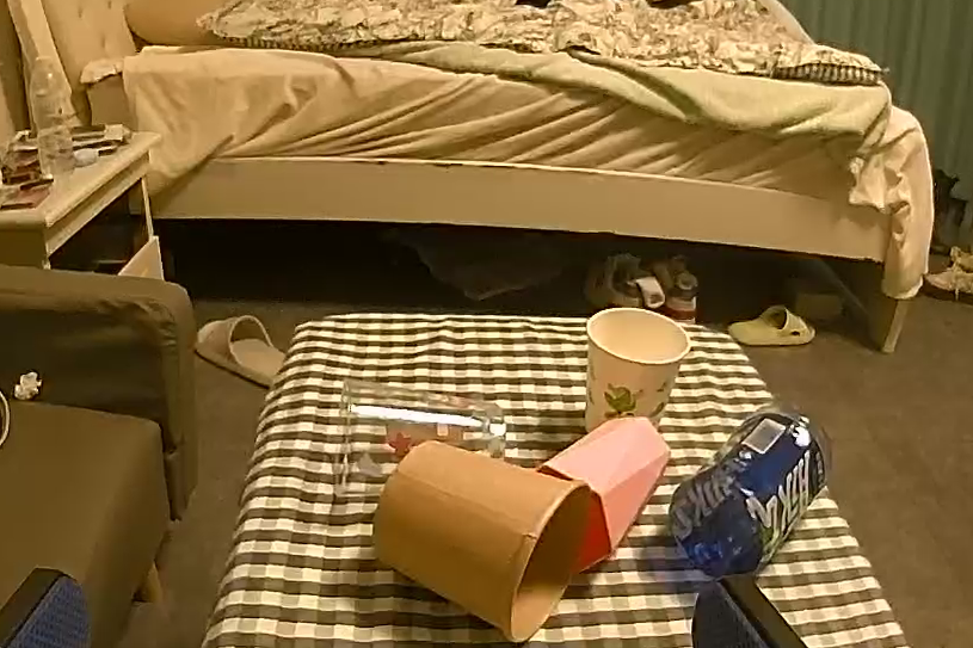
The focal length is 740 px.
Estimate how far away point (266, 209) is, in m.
1.535
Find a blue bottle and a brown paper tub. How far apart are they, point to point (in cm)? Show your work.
Blue bottle: pixel (731, 513), depth ≈ 36.3 cm
Brown paper tub: pixel (479, 530), depth ≈ 33.2 cm
Gap across the image ≈ 14.5 cm
Depth gap = 36.3 − 33.2 = 3.1 cm
Distance = √(gap across the image² + depth gap²) = √(14.5² + 3.1²) = 14.8 cm
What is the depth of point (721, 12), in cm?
184.6
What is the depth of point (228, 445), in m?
1.286
